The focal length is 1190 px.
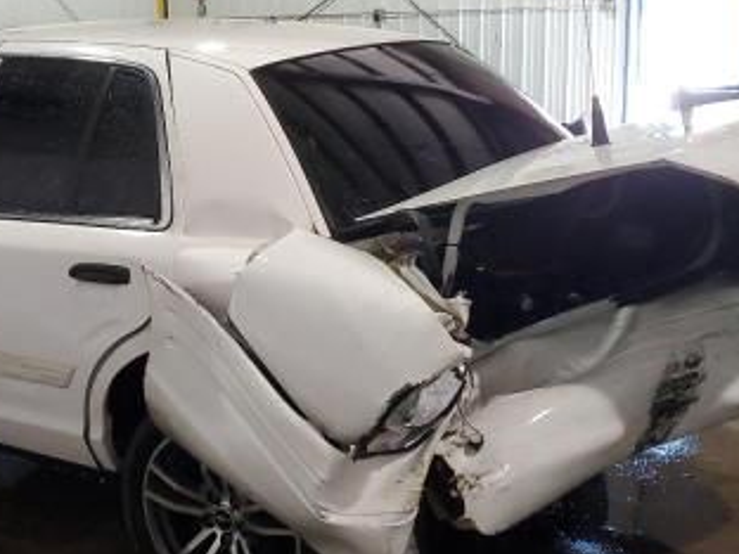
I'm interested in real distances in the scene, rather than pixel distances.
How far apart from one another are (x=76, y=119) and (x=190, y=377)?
39.5 inches

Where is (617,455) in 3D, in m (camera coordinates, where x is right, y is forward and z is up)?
(0.60, 3.01, -0.44)

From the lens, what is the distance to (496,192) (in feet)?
9.12

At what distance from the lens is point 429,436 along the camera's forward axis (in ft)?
8.48

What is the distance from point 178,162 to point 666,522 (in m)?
1.91

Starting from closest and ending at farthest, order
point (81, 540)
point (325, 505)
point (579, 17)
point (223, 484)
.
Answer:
point (325, 505) < point (223, 484) < point (81, 540) < point (579, 17)

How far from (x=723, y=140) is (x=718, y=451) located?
1.85 meters

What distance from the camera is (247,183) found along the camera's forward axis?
2963 mm

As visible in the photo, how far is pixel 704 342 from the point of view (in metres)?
3.19

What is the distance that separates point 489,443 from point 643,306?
2.36ft

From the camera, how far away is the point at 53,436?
326 centimetres

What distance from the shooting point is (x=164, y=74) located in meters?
3.18

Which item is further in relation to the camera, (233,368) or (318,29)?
(318,29)

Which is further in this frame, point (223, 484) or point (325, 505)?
point (223, 484)

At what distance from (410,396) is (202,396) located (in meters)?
0.50

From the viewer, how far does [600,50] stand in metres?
10.7

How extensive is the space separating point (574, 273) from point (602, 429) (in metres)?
0.55

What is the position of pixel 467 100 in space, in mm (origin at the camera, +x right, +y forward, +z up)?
(293, 3662, 535)

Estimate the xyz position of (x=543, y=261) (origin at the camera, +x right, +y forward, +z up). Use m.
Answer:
(0.47, 3.30, 0.04)

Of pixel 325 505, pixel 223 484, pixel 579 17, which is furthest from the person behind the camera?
pixel 579 17

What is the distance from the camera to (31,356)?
3.21 meters

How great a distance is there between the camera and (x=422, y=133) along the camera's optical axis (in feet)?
11.0

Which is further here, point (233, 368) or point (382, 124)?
point (382, 124)
